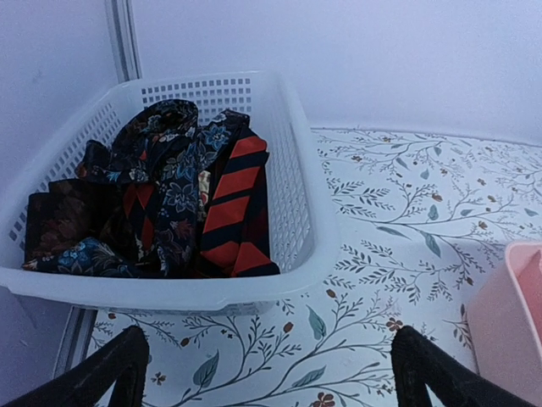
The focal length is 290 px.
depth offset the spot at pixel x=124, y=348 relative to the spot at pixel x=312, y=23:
-298 millimeters
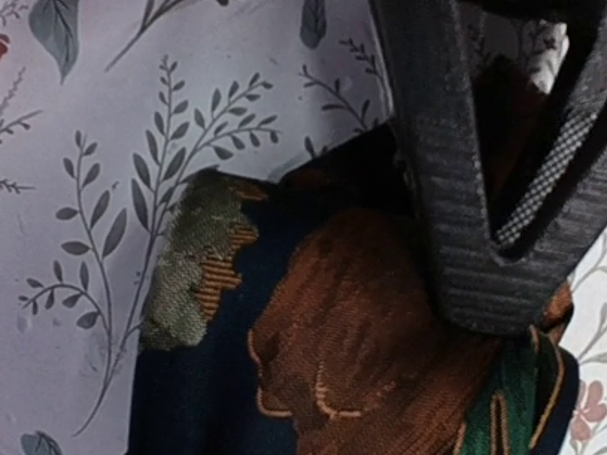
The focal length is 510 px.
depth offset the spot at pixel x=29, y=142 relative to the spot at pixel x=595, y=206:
64 millimeters
